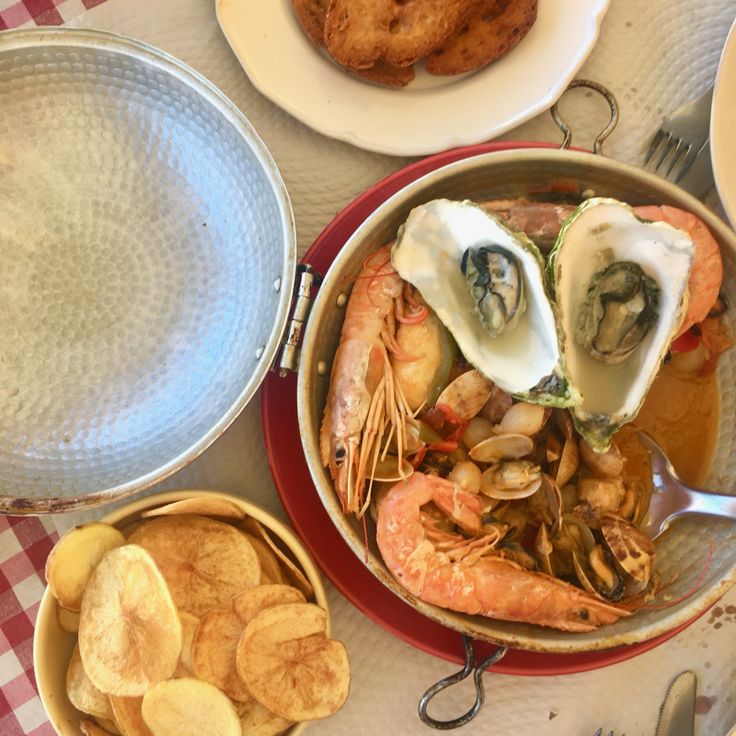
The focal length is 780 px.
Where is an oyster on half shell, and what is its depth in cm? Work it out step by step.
Pixel: (616, 308)
Opposite edges: (605, 449), (625, 204)
Span in pixels = √((625 - 605)² + (449 - 204)²) = 246 px
Physical span ≈ 11.7 cm
Distance from the camera = focal length · physical span / span in pixels = 780 · 11.7 / 246 = 37.1 cm
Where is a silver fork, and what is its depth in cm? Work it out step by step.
Pixel: (683, 134)
Opposite edges: (655, 171), (712, 85)
Span in pixels = √((712 - 655)² + (171 - 85)²) = 103 px
Physical span ≈ 5.3 cm
Distance from the camera = focal length · physical span / span in pixels = 780 · 5.3 / 103 = 40.1 cm
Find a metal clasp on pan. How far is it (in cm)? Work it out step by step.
Pixel: (296, 319)
Opposite edges: (283, 377), (308, 265)
Span in pixels = √((308 - 283)² + (377 - 265)²) = 115 px
Physical span ≈ 5.4 cm
Distance from the camera = focal length · physical span / span in pixels = 780 · 5.4 / 115 = 36.6 cm
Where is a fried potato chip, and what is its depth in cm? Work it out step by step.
Pixel: (129, 624)
Opposite edges: (126, 544), (130, 696)
Span in pixels = √((130 - 126)² + (696 - 544)²) = 152 px
Physical span ≈ 6.8 cm
Distance from the camera = focal length · physical span / span in pixels = 780 · 6.8 / 152 = 34.9 cm
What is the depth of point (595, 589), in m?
0.38
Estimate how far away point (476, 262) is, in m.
0.37
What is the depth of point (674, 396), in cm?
40.0
